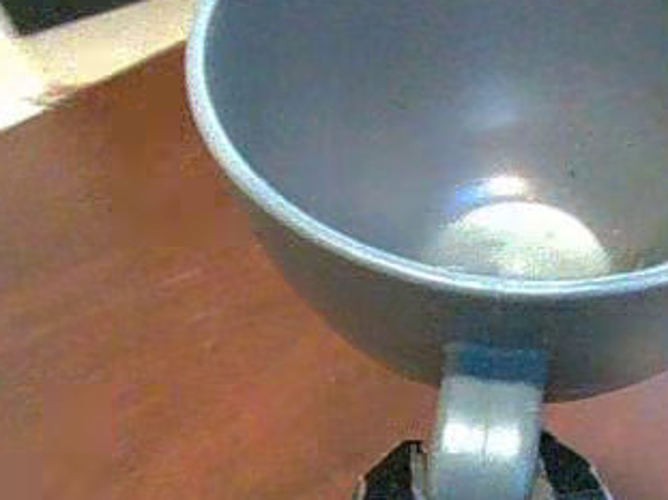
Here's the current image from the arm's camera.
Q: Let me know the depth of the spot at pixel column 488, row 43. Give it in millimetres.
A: It's 162 millimetres away.
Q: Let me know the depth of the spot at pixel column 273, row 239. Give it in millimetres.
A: It's 100 millimetres away.
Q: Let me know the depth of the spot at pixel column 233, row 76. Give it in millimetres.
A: It's 127 millimetres away.
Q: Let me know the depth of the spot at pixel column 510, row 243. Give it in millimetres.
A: It's 167 millimetres away.
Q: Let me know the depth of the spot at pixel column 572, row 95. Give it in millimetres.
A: It's 165 millimetres away.
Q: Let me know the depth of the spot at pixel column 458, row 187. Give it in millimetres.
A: It's 173 millimetres away.
